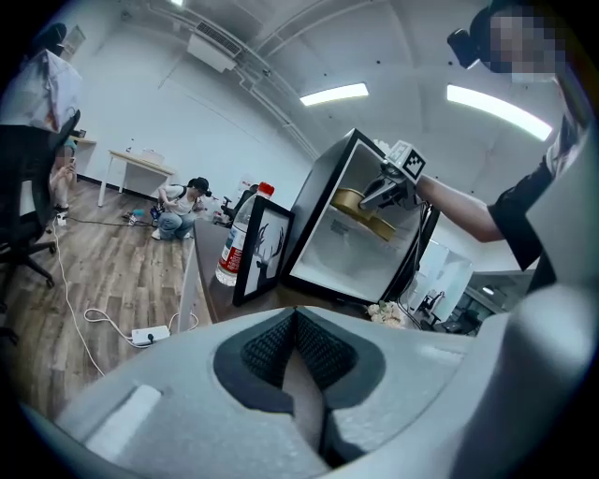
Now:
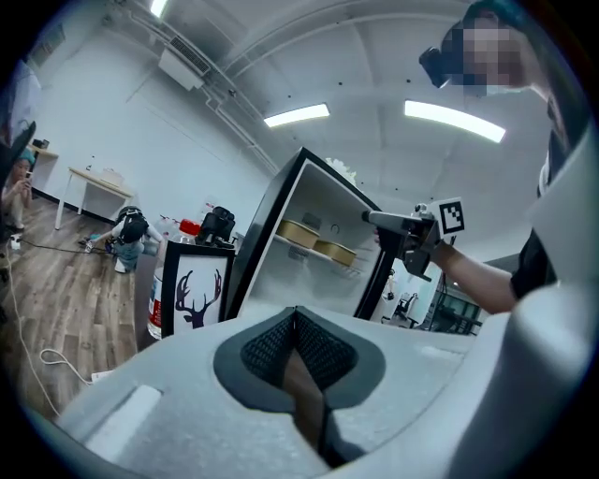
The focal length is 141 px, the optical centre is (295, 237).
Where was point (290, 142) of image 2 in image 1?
[326, 121]
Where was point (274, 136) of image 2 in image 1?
[310, 114]
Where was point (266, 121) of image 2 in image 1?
[302, 99]
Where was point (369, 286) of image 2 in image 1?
[402, 264]
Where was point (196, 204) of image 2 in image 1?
[232, 182]
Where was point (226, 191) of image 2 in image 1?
[262, 169]
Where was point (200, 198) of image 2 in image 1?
[236, 176]
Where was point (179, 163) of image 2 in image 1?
[216, 143]
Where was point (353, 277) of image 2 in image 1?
[389, 253]
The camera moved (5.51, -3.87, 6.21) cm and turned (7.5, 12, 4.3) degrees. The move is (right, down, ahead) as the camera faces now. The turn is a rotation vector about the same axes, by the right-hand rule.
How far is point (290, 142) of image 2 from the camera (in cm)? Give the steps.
Match in image 1: (326, 121)
Lens distortion: too large to triangulate
Estimated depth ≈ 363.8 cm
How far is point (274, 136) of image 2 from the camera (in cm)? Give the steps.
Match in image 1: (310, 114)
Lens distortion: too large to triangulate
Estimated depth ≈ 312.8 cm
